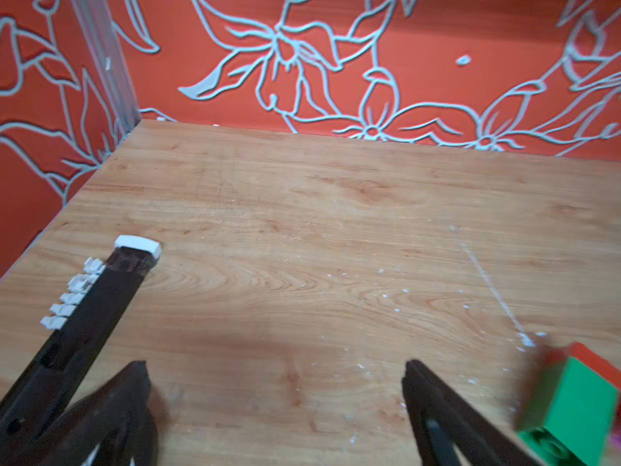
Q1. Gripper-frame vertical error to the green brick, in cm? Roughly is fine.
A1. Moving 12 cm down aligns it.

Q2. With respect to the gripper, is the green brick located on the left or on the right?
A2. Going by the photo, right.

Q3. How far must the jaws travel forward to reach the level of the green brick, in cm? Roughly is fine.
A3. Close to 5 cm.

